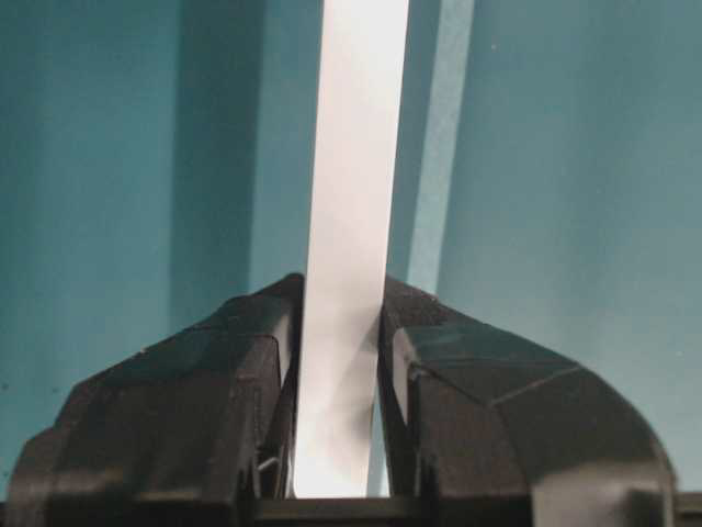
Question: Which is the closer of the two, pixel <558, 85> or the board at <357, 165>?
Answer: The board at <357, 165>

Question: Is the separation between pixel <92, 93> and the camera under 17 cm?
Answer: No

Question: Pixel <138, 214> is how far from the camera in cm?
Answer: Around 26.2 cm

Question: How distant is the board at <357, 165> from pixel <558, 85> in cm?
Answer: Around 16.4 cm

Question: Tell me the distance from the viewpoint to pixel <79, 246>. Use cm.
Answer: Around 26.5 cm

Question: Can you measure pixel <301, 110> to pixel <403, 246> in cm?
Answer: Around 6.5 cm

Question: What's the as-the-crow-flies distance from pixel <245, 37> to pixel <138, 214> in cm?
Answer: Around 7.6 cm

